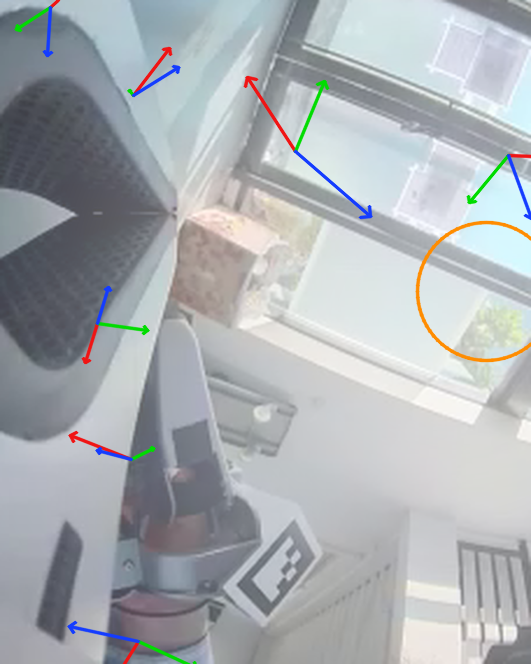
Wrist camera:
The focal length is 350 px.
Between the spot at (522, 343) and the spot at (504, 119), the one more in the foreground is the spot at (504, 119).
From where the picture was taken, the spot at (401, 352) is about 8.2 ft away.
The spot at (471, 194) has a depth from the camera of 5.7 ft.
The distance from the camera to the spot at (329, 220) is 6.8 ft.
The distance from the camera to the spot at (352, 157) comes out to 6.2 ft.
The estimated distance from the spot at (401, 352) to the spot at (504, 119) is 5.7 ft.
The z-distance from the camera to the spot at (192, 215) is 6.7 ft.
